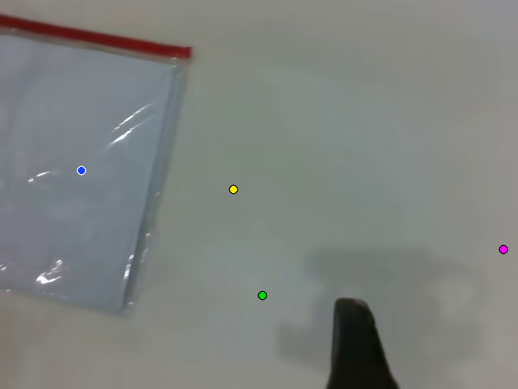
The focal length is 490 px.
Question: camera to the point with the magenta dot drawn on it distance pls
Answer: 411 millimeters

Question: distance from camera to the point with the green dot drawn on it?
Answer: 413 millimeters

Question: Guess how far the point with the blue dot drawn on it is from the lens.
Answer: 436 millimeters

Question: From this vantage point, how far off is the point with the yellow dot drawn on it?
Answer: 428 millimeters

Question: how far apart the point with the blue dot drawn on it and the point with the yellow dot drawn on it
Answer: 135 millimeters

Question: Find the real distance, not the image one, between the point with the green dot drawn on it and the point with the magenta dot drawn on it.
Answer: 203 millimeters

